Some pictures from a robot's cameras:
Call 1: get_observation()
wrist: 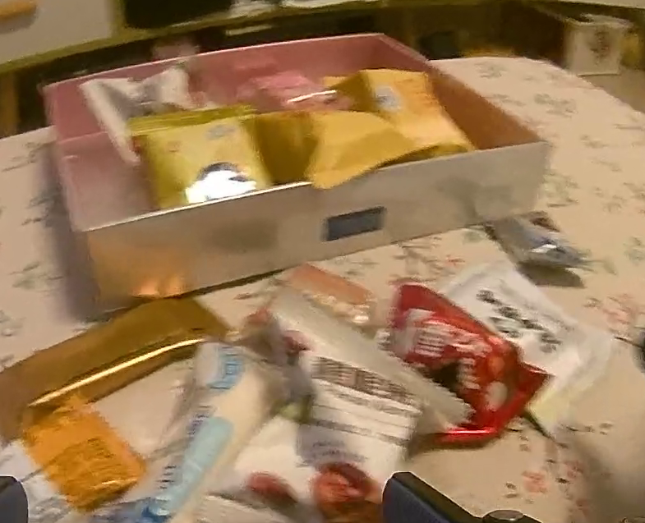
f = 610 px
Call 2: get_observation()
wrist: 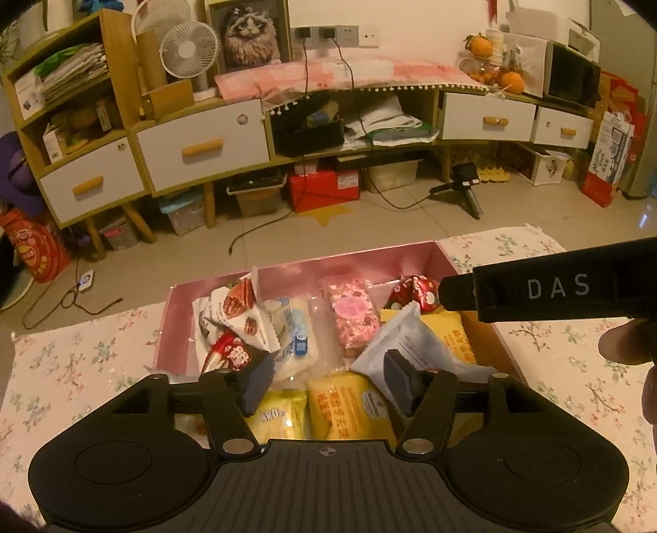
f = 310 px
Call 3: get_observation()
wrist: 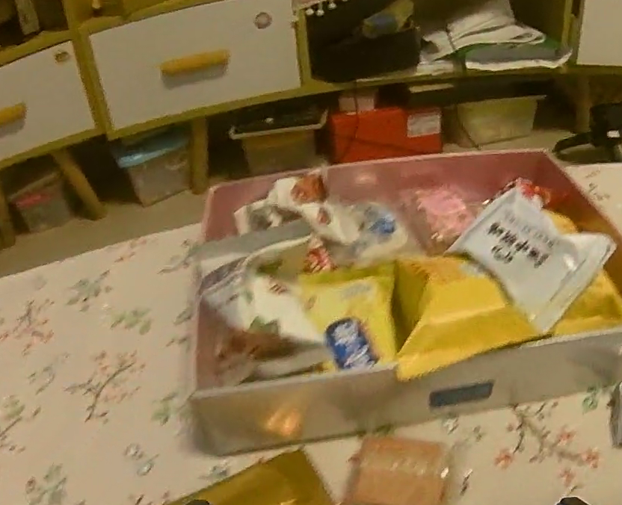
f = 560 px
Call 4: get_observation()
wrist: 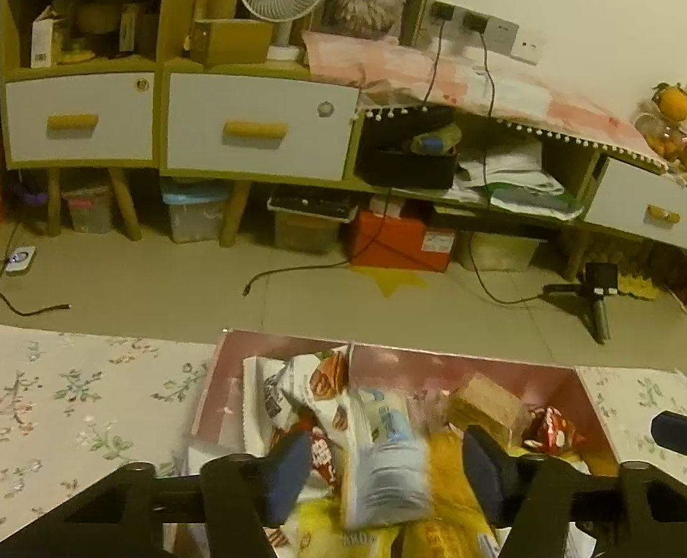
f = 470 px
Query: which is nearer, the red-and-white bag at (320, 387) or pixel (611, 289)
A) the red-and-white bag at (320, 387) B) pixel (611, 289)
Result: A
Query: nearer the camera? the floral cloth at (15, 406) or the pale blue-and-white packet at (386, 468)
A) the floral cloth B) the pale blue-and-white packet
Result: B
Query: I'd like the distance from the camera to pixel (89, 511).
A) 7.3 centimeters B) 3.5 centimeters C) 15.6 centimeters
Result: A
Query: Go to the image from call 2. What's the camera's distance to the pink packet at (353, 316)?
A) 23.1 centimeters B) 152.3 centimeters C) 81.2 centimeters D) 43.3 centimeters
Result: A
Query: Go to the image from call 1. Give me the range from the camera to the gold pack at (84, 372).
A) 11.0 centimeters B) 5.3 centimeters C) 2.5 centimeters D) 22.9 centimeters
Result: D
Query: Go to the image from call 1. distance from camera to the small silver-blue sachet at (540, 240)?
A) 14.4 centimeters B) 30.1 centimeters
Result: B
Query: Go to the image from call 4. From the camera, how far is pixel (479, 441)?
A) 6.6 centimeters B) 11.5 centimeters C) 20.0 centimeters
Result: B
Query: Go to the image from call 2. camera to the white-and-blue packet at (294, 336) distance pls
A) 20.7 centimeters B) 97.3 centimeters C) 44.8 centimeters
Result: A
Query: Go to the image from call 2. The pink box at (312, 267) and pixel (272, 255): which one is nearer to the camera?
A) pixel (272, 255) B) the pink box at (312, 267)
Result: B
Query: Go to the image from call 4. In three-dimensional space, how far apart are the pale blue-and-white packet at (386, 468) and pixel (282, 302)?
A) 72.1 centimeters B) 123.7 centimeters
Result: A
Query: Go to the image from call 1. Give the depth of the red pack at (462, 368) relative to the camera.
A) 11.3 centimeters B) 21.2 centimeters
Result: B
